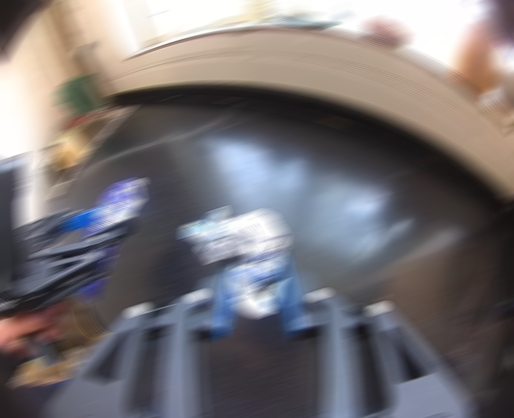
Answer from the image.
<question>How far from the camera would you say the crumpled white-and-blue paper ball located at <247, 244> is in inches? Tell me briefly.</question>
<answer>The camera is 4.0 inches from the crumpled white-and-blue paper ball located at <247, 244>.</answer>
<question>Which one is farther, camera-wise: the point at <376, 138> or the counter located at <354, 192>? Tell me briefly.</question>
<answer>The point at <376, 138>, I'd say.</answer>
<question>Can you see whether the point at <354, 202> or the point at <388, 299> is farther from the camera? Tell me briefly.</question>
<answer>Probably the point at <354, 202>.</answer>
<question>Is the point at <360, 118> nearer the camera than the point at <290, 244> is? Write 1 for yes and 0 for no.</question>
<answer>0</answer>
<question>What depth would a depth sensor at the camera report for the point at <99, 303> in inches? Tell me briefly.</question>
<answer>I'd estimate 8.1 inches.</answer>
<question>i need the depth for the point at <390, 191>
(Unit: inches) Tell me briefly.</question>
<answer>I'd estimate 9.5 inches.</answer>
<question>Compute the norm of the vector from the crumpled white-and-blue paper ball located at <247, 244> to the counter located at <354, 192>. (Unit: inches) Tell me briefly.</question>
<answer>Somewhere around 8.1 inches.</answer>
